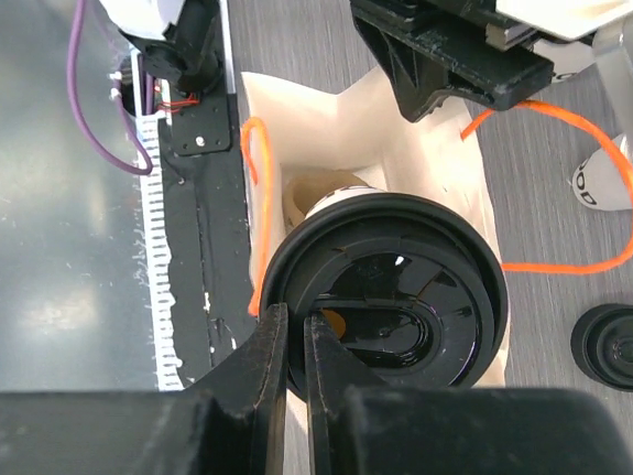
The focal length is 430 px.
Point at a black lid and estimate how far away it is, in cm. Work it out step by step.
Pixel: (613, 335)
Opposite edges: (612, 304), (612, 387)
Size in pixels = 387 - 304 = 83 px
True size: about 8.5 cm
Distance = focal length * true size / size in pixels = 430 * 8.5 / 83 = 44.0 cm
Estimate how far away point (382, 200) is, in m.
0.138
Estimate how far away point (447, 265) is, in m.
0.135
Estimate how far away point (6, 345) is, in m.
0.541
